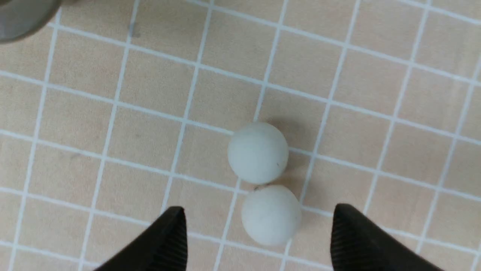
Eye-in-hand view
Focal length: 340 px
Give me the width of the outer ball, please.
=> 1.5 inches
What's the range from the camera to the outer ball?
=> 8.2 inches
